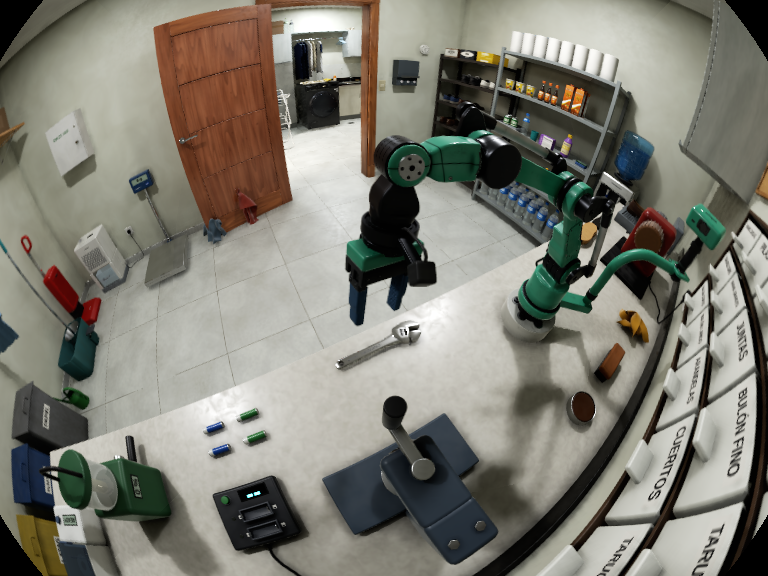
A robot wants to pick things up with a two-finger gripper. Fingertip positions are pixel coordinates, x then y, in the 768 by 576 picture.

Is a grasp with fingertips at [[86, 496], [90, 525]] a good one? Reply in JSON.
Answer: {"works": false, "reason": "finger_hits_object"}

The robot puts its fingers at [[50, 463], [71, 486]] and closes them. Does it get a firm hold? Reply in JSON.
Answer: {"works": true}

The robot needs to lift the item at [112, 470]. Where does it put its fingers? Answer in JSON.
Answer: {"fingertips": [[55, 460], [57, 491]]}

